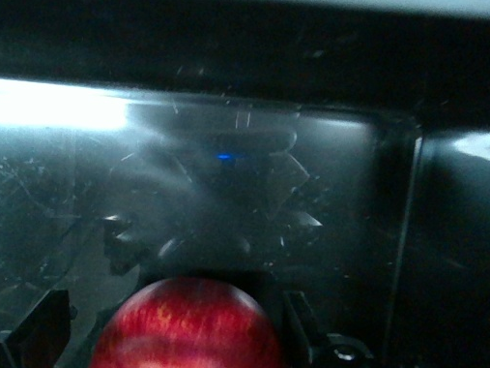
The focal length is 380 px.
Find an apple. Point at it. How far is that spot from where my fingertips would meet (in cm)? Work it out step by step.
Where the fingertips would meet: pixel (175, 312), depth ≈ 16.4 cm
Apple: pixel (188, 338), depth ≈ 10.9 cm
Forward = object depth - fingertip depth = 10.9 - 16.4 = -5.5 cm
Right of the fingertips ≈ 0.7 cm
Down from the fingertips ≈ -1.4 cm
Distance = √(forward² + right² + down²) = √((-5.5)² + 0.7² + (-1.4)²) = 5.7 cm
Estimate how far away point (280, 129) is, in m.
0.162
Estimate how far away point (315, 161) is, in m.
0.162
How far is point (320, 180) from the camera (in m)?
0.162
